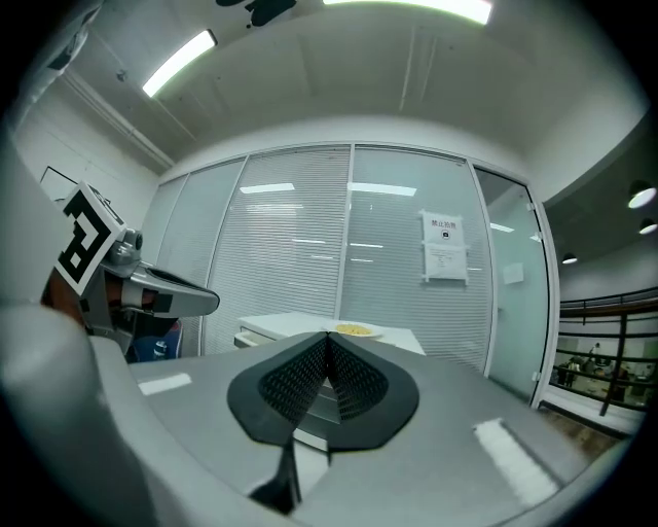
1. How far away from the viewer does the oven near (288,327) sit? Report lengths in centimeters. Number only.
33.2
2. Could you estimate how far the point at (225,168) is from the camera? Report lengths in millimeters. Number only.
1355
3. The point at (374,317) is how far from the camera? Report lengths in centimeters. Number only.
85.3
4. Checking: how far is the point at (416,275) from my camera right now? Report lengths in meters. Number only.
0.864
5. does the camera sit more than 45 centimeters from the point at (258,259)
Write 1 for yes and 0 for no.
1
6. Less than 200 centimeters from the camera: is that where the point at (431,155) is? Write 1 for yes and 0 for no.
1
